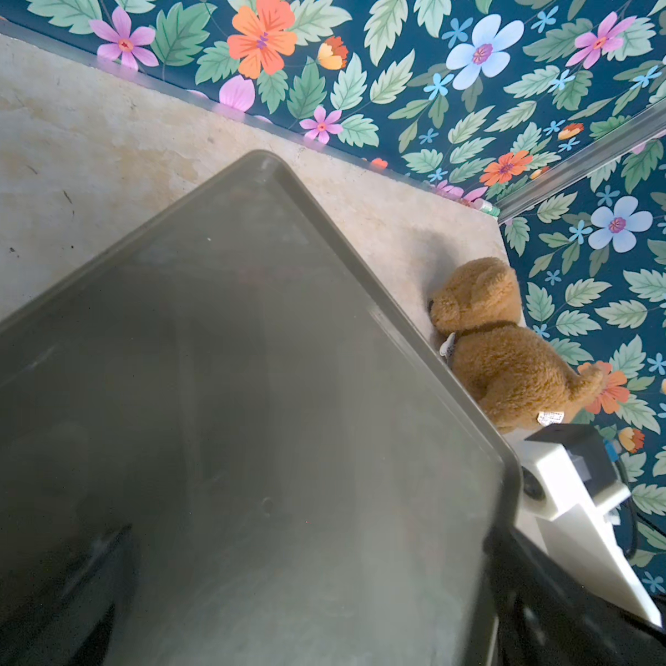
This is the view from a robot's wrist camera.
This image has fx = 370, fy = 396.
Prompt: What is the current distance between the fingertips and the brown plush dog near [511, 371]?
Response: approximately 426 millimetres

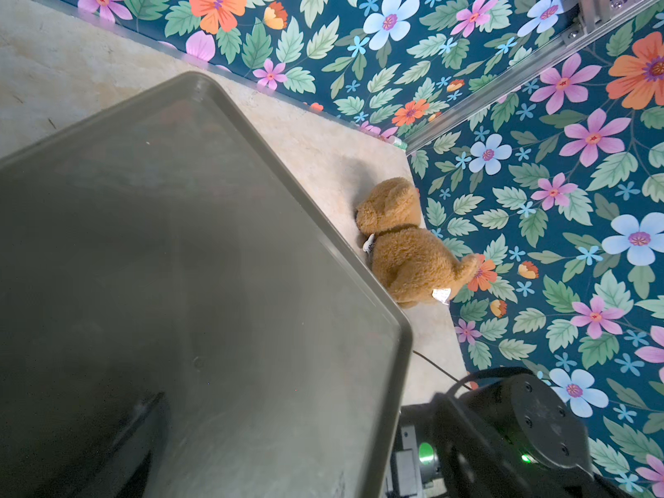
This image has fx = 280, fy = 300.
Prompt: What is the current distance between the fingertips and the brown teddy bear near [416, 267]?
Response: approximately 399 millimetres

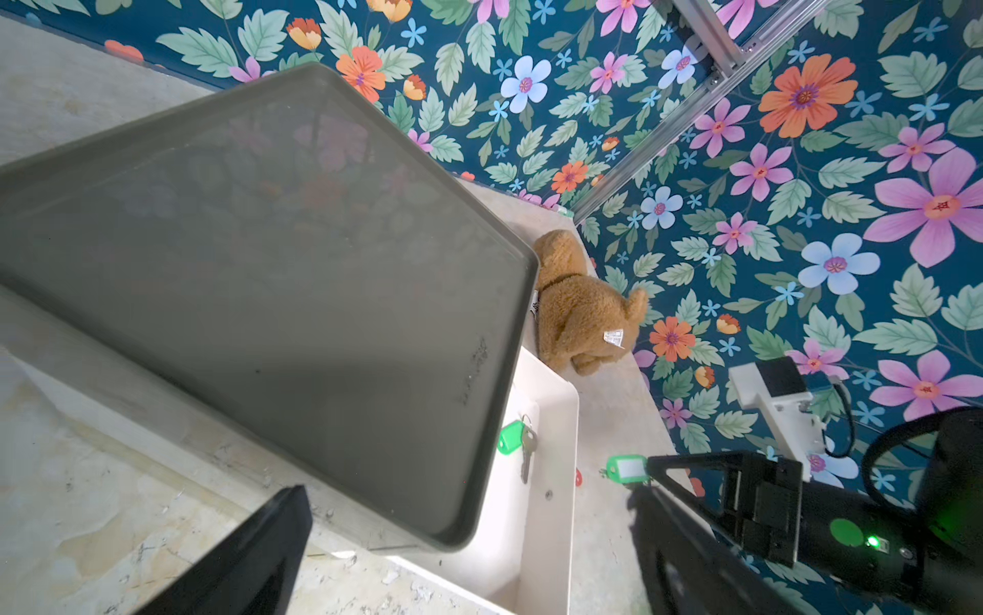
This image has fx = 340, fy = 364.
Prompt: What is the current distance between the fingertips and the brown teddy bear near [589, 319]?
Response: approximately 429 millimetres

